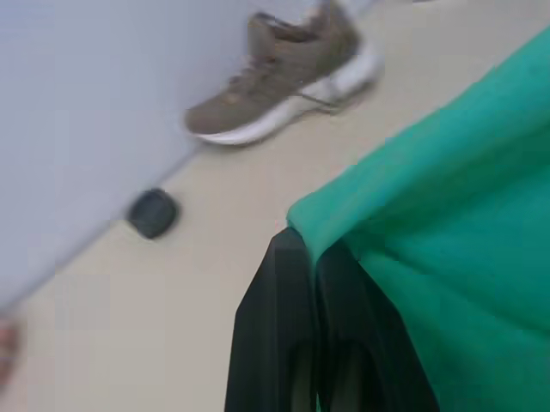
The image puts the surface at (264, 58) at a depth of 43.1 cm.
The image puts the surface at (330, 287) at a depth of 6.7 cm.
The image puts the surface at (53, 265) at a depth of 49.2 cm.
The image puts the surface at (298, 63) at a depth of 43.2 cm.
The image puts the surface at (294, 116) at a depth of 48.6 cm.
The image puts the surface at (285, 27) at a depth of 42.7 cm.
The camera's distance to the surface at (382, 303) comes out to 6.7 cm.
The segment joining the surface at (53, 265) and the surface at (264, 58) has a length of 41.8 cm.
